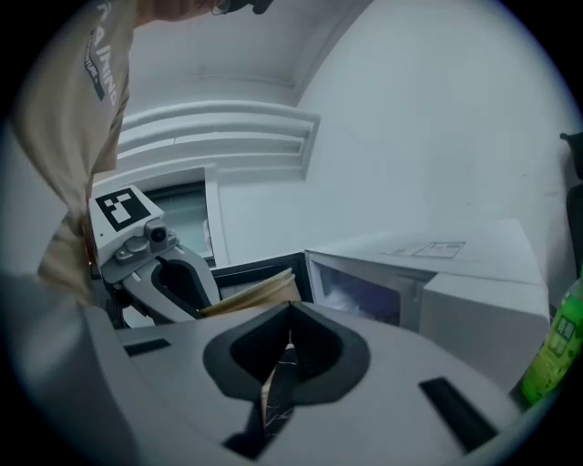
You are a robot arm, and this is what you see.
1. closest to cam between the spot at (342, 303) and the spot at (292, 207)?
The spot at (342, 303).
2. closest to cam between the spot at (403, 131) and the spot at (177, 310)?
The spot at (177, 310).
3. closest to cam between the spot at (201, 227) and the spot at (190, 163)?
The spot at (190, 163).
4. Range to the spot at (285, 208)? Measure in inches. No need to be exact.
54 inches.
